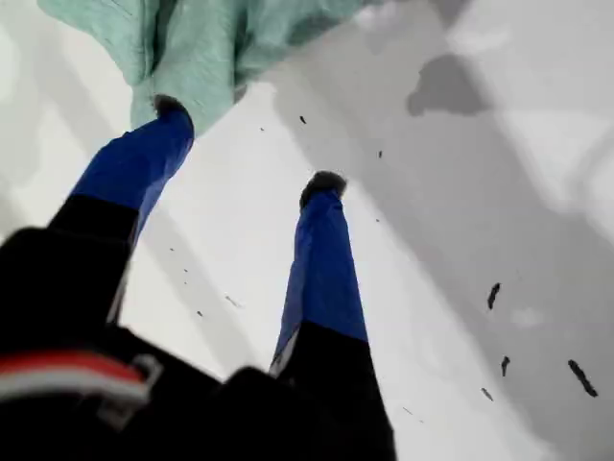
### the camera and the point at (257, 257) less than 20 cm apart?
Nope

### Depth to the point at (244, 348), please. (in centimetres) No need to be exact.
32 cm

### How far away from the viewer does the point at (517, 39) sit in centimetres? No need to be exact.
16 cm

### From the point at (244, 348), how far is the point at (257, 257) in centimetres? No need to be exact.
8 cm

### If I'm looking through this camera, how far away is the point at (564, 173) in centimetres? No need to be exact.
17 cm

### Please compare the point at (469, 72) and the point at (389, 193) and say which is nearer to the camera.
The point at (469, 72)

